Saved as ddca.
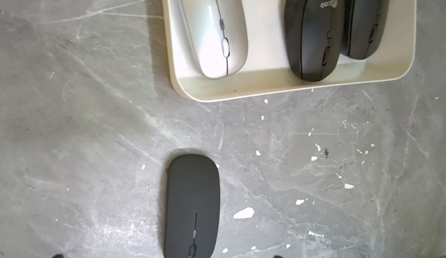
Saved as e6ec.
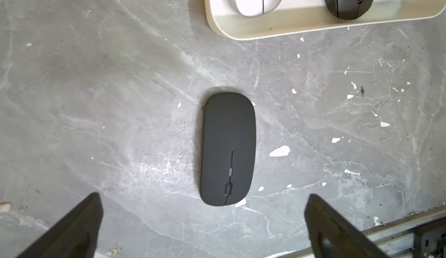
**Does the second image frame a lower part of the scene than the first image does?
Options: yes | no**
yes

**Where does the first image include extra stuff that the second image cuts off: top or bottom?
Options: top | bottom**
top

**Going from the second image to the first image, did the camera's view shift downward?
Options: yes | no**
no

